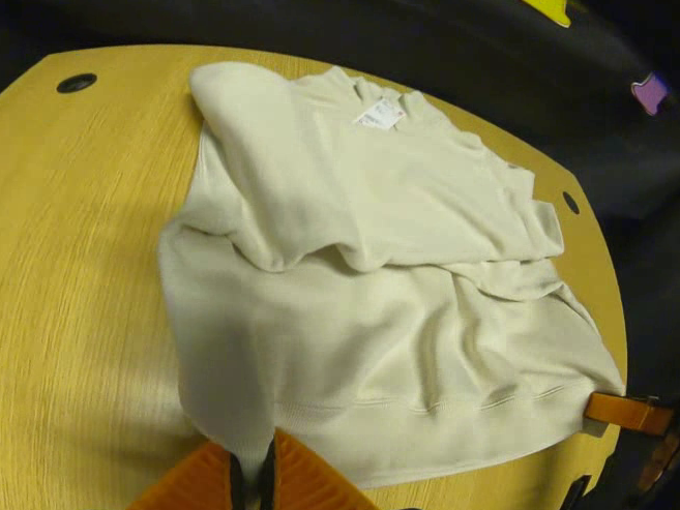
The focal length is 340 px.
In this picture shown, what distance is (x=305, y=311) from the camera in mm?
173

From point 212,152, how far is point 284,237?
9.0 centimetres

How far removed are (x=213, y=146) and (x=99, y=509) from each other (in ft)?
0.90

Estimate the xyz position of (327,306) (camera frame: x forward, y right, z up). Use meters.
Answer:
(0.180, -0.006, -0.032)

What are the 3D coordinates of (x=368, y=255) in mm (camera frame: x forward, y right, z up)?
(194, 17, 0)

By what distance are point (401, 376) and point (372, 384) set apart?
21mm

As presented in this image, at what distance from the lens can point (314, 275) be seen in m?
0.18

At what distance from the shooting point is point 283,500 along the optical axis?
2.77 inches

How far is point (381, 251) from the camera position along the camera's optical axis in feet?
0.66

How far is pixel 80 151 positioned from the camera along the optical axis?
18.0cm

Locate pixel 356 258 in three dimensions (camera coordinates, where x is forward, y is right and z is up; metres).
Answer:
(0.186, 0.009, -0.002)

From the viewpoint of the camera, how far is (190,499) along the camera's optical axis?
0.06 m

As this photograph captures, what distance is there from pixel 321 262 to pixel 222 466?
0.13 meters

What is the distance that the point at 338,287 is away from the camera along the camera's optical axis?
7.41 inches

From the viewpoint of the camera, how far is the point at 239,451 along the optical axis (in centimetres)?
10.0

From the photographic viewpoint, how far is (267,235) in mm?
176
